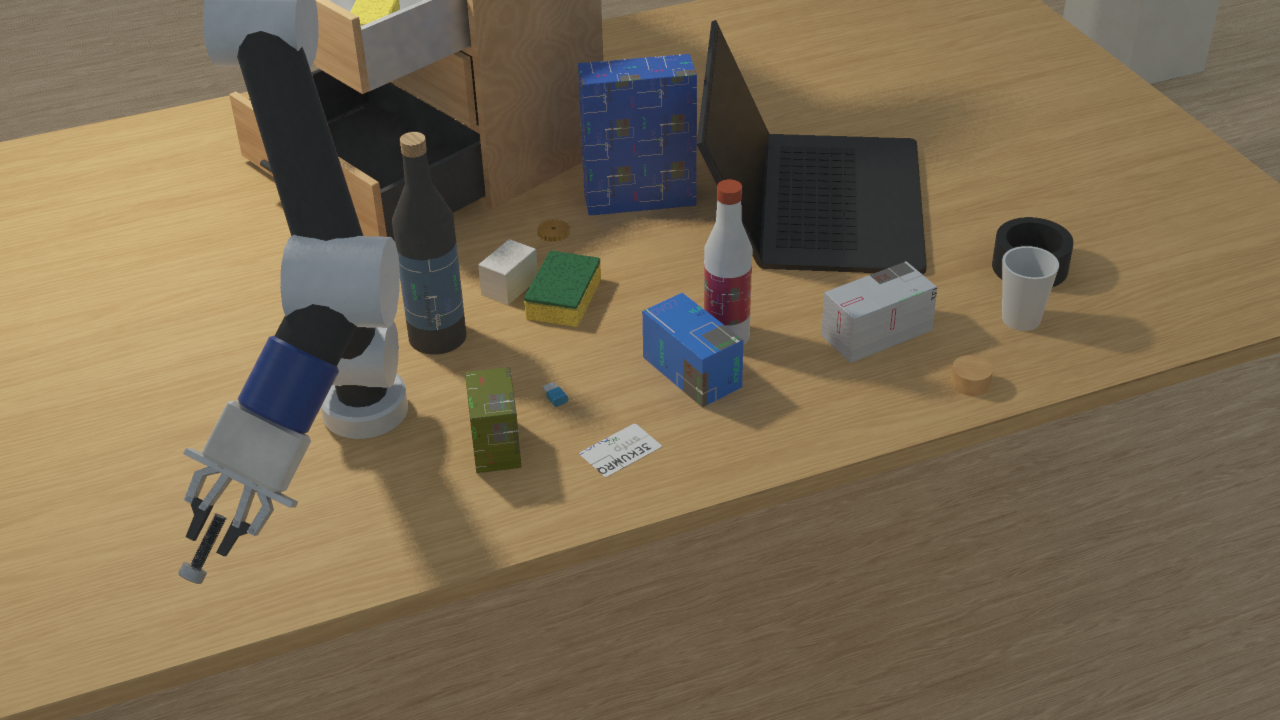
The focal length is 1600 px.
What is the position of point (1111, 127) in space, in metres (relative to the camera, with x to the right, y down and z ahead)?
(0.726, -0.358, 2.468)

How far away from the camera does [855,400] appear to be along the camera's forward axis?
198.5 centimetres

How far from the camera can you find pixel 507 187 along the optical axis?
232.9 cm

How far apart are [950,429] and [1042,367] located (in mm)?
176

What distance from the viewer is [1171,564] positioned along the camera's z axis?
281.5cm

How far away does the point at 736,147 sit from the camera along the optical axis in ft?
7.342

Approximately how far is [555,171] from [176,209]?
0.557 m

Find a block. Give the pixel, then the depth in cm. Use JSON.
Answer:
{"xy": [508, 271], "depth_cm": 212.1}

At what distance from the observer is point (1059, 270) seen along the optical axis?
7.028ft

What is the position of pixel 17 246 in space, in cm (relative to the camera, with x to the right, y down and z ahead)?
(-88.5, -16.1, 227.8)

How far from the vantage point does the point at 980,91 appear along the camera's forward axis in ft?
8.400

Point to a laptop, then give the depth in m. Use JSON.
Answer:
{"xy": [810, 183], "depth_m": 2.340}

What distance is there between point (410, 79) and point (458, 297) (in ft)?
1.402

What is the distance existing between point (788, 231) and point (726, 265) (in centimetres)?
29.3

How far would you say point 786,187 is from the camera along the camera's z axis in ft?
7.661

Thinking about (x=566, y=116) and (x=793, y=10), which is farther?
(x=793, y=10)

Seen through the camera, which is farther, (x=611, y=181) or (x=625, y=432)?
(x=611, y=181)

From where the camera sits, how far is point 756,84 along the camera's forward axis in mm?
2591

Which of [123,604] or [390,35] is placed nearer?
[123,604]
